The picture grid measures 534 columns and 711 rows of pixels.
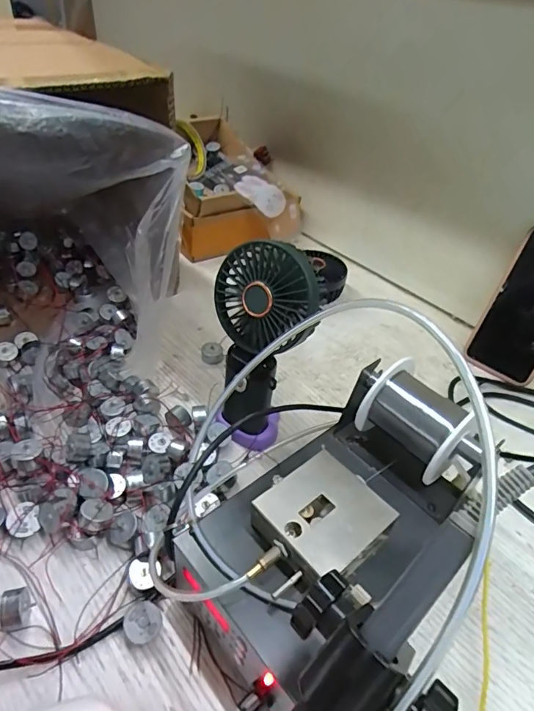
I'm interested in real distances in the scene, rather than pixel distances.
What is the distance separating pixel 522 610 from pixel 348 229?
517mm

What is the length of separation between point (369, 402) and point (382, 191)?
41.5 cm

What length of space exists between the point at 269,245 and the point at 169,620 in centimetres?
27.3

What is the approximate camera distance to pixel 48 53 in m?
0.45

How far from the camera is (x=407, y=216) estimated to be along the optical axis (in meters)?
0.63

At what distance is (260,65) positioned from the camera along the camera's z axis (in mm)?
712

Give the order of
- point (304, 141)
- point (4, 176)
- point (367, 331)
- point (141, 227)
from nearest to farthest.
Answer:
point (4, 176) → point (141, 227) → point (367, 331) → point (304, 141)

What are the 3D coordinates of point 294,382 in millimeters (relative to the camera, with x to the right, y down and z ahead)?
(30, 29, 502)

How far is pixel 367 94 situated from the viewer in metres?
0.58

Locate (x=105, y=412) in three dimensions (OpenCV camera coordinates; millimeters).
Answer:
(-150, 53, 424)

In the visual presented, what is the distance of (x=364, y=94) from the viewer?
0.58 meters

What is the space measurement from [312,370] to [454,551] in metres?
0.36

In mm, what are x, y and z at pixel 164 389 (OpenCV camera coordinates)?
(-104, 35, 463)

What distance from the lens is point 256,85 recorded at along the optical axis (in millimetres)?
751

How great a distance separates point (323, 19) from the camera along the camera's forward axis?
59.9 cm

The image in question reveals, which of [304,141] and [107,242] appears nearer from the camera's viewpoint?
[107,242]

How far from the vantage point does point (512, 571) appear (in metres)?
0.35

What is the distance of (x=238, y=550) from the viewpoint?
28.2 cm

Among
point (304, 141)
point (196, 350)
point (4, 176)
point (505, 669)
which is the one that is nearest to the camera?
point (505, 669)

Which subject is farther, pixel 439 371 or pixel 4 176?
pixel 439 371

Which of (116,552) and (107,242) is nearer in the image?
(116,552)

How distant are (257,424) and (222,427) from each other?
0.03 meters

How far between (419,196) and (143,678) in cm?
59.7
